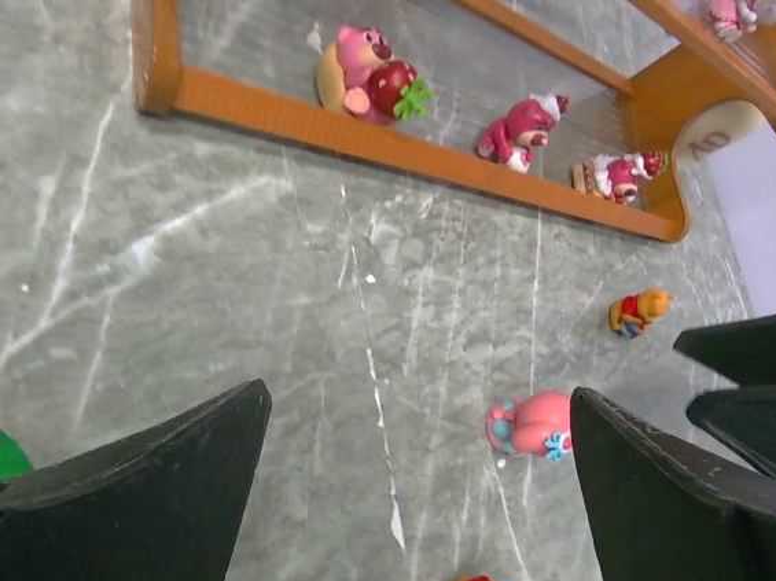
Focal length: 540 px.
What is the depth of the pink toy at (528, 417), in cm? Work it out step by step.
Actual size ~ 3.2 cm
Edges: (528, 399), (528, 453)
Apparent size = 453 - 399 = 54 px
Distance from the camera = focal length * actual size / apparent size = 540 * 3.2 / 54 = 32.0 cm
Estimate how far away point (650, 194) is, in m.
0.56
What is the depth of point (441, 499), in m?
0.31
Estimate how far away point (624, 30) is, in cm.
67.8
